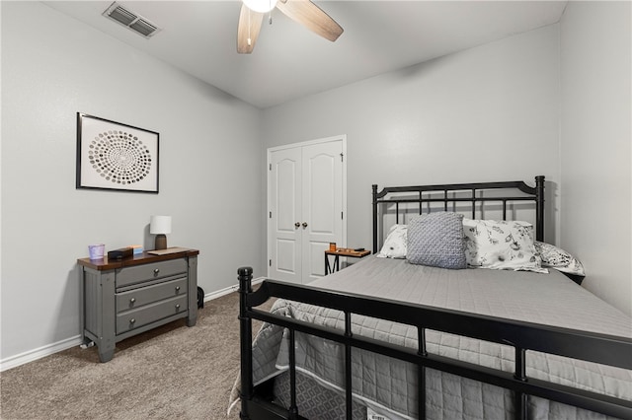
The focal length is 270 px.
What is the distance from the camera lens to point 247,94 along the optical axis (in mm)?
3551

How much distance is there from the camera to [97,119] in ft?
7.50

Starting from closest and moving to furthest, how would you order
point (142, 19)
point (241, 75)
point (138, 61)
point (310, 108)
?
point (142, 19) → point (138, 61) → point (241, 75) → point (310, 108)

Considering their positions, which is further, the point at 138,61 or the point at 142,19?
the point at 138,61

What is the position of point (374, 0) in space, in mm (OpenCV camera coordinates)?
(434, -1551, 1971)

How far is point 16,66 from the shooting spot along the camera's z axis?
190cm

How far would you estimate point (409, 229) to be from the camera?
2.11 metres

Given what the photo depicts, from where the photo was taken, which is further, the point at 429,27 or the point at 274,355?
the point at 429,27

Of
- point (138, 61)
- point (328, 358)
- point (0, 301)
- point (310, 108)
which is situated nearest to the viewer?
point (328, 358)

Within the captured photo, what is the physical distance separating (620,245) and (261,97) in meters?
3.66

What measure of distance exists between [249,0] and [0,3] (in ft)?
6.08

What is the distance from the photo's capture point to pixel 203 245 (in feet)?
10.6

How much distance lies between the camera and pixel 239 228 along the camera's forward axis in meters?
3.73

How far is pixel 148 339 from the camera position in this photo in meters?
2.26

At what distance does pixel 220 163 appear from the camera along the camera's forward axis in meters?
3.44

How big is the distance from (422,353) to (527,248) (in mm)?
1644

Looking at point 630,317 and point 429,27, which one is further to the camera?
point 429,27

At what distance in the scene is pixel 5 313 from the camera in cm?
186

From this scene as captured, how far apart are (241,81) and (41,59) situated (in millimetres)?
1720

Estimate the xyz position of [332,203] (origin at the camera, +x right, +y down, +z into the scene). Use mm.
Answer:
(210, -83, 3441)

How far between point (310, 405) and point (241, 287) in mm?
550

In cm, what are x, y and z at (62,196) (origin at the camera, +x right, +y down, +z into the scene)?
(-200, -11, 211)

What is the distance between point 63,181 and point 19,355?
1278mm
